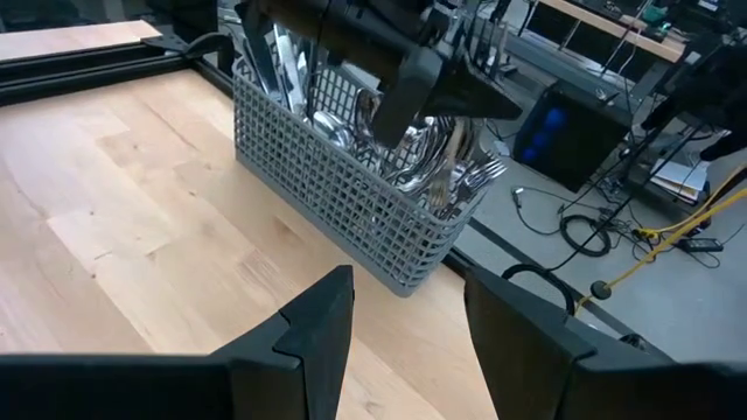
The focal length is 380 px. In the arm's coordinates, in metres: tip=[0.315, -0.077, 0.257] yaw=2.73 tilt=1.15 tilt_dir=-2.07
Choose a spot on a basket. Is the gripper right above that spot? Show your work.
Basket: at (339, 186)
Where the gripper would land: below the picture
Error right in the picture ≈ -0.016 m
Error up in the picture ≈ 0.245 m
Picture right, in the arm's axes = (cos(yaw), sin(yaw)) = (cos(2.73), sin(2.73)) = (-0.916, 0.400)
Picture up, in the arm's axes = (-sin(yaw), cos(yaw)) = (-0.400, -0.916)
Move = error right · picture right + error up · picture up = -0.016 · (-0.916, 0.400) + 0.245 · (-0.400, -0.916) = (-0.083, -0.231) m
Goal = tip + move = (0.315, -0.077) + (-0.083, -0.231) = (0.232, -0.308) m
Distance to move = √((-0.083)² + (-0.231)²) = 0.245 m
Lined up (within 0.02 m)? 0.245 ≥ 0.02, so no
